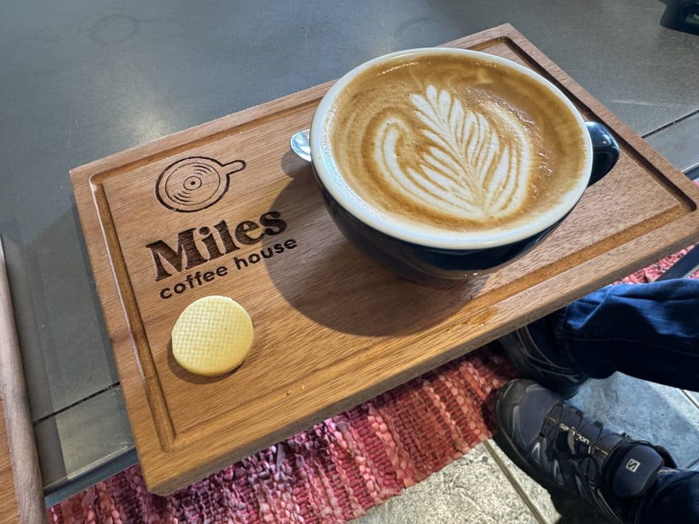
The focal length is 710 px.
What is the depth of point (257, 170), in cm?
37.6
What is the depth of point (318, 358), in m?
0.318
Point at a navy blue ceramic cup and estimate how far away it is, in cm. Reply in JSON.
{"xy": [446, 248], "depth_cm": 27.9}
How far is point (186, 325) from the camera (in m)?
0.317
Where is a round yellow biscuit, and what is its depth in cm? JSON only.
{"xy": [211, 336], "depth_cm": 30.6}
